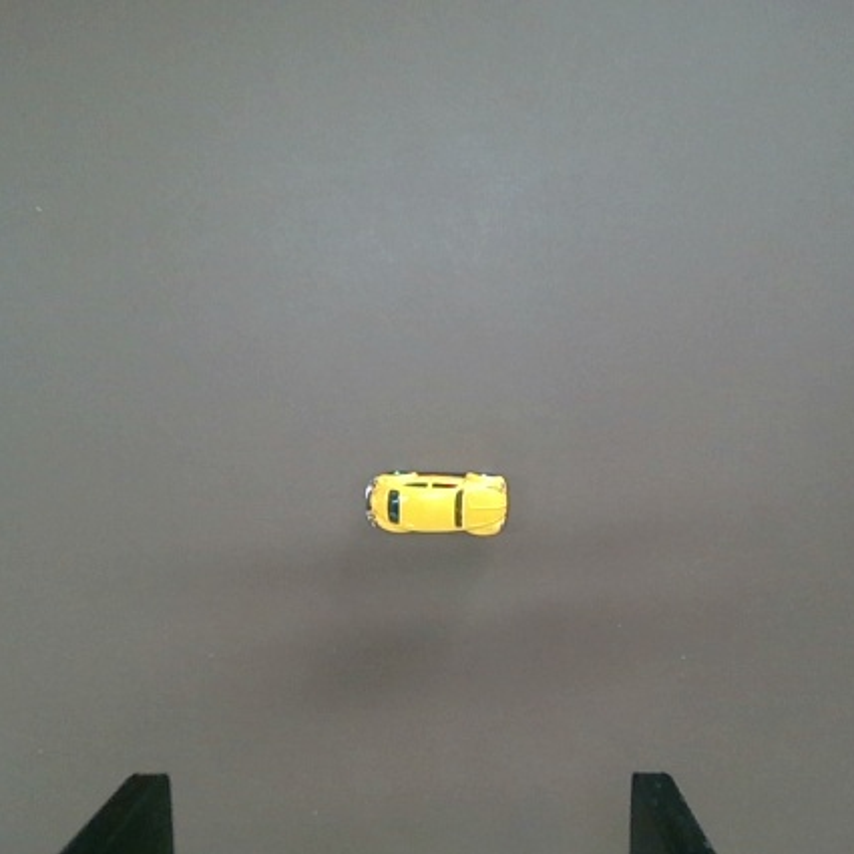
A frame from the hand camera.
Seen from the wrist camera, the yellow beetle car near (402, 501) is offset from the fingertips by 2.8 centimeters to the left.
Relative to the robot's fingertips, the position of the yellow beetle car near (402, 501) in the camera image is higher.
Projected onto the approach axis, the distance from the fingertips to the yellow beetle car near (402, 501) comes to 43.3 centimeters.
